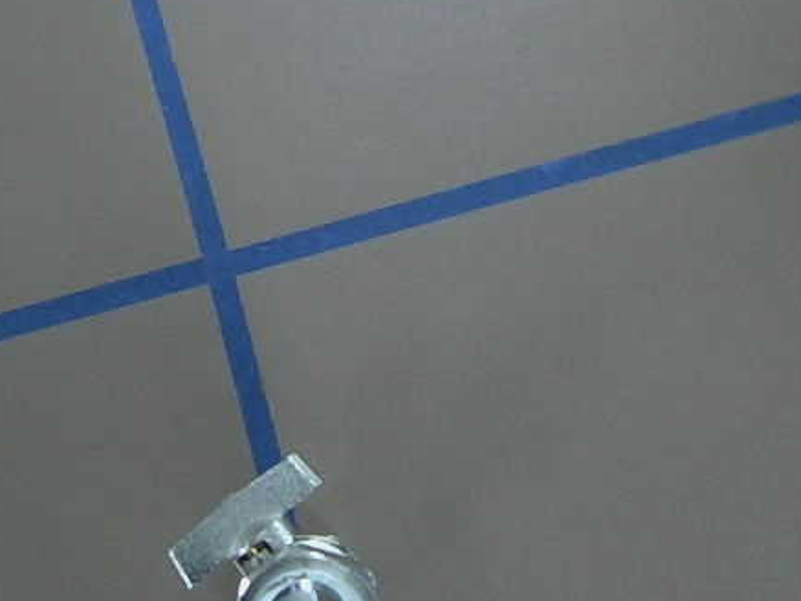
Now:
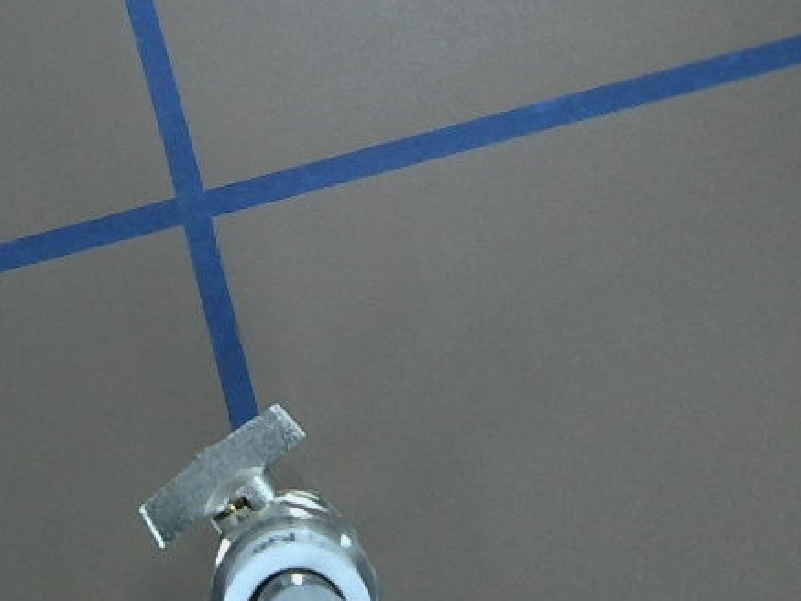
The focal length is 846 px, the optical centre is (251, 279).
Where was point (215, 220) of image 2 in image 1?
[239, 279]
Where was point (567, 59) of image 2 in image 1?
[572, 121]
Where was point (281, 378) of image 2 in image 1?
[303, 429]
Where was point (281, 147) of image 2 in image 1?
[300, 208]
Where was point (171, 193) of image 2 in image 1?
[197, 253]
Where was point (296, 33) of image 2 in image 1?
[312, 99]
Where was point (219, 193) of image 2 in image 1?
[243, 252]
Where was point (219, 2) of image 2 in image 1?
[239, 70]
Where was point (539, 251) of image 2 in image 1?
[548, 306]
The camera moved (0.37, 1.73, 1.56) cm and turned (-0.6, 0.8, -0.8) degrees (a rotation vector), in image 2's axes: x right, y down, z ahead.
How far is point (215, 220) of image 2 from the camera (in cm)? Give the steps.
Same point in image 1: (239, 279)
Lens distortion: small
Without the rotation = (239, 279) rotated by (0.6, -0.8, 0.8) degrees = (227, 270)
Parallax in y = 270 - 220 = 50 px
Pixels from centre = 270 - 279 = -9 px
Depth = (focal length * move down - pixels from centre * move ahead) / parallax = (846 * 1.73 - (-9) * 1.56) / 50 = (1463.58 - (-14.04)) / 50 = 1477.62 / 50 = 29.6 cm
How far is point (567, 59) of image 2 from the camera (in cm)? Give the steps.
Same point in image 1: (572, 121)
Lens distortion: small
Without the rotation = (572, 121) rotated by (0.6, -0.8, 0.8) degrees = (561, 117)
Parallax in y = 117 - 59 = 58 px
Pixels from centre = 117 - 279 = -162 px
Depth = (focal length * move down - pixels from centre * move ahead) / parallax = (846 * 1.73 - (-162) * 1.56) / 58 = (1463.58 - (-252.72)) / 58 = 1716.3 / 58 = 29.6 cm
